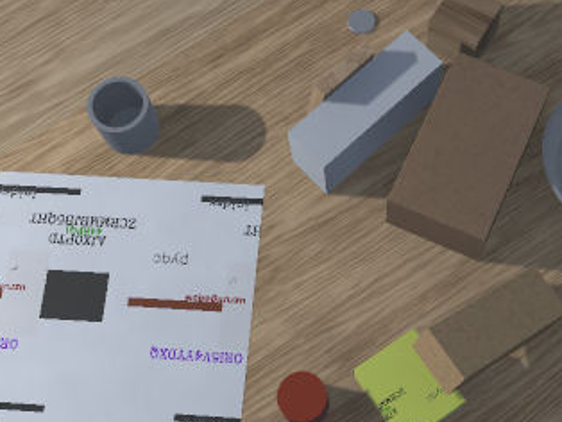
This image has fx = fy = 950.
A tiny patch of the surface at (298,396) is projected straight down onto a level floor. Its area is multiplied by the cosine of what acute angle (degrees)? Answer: 0°.
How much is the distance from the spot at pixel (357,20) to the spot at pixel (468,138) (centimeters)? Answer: 16 centimetres.
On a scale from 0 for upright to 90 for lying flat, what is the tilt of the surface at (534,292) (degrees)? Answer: 68°.
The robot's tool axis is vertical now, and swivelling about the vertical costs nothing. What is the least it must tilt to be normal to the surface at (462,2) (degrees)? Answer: 0°.
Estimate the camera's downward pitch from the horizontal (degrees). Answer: 70°.
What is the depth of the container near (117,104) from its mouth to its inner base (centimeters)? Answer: 4 centimetres.
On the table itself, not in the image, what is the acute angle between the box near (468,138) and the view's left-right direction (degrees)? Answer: 64°.
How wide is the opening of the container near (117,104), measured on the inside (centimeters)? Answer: 4 centimetres.
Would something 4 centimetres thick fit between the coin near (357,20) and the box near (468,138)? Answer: Yes.
